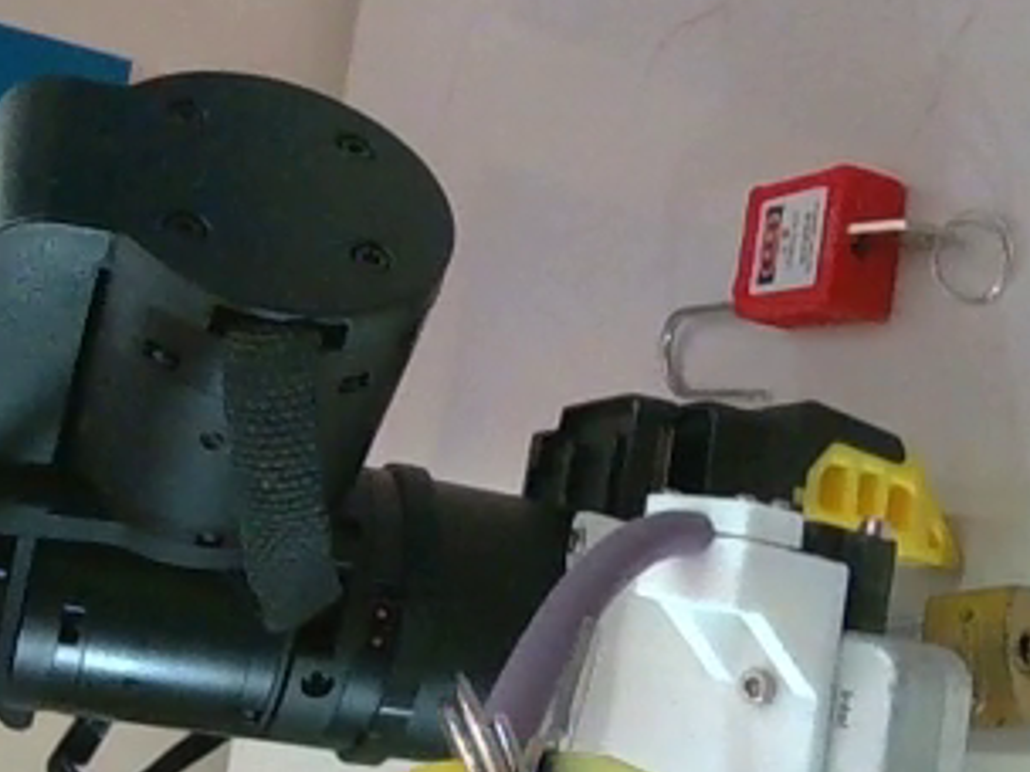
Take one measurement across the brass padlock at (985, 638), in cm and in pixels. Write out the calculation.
Real size ≈ 3.0 cm
Endpoints: (985, 587), (985, 729)
Size in the image = 729 − 587 = 142 px
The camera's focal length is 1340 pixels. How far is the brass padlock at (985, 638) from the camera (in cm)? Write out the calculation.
Distance from the camera = focal length × real size / size in the image = 1340 × 3.0 / 142 = 28.3 cm
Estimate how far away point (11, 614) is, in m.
0.228
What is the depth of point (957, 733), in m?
0.211
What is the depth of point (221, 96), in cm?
20.7
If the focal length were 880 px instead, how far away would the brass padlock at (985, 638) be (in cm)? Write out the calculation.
Distance from the camera = focal length × real size / size in the image = 880 × 3.0 / 142 = 18.6 cm
